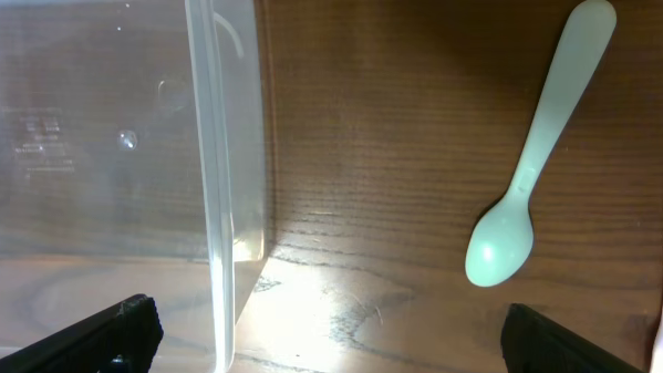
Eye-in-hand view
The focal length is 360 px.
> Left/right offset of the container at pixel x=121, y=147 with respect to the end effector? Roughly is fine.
left 13 cm
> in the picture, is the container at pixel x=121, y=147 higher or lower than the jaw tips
higher
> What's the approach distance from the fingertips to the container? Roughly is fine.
14 cm
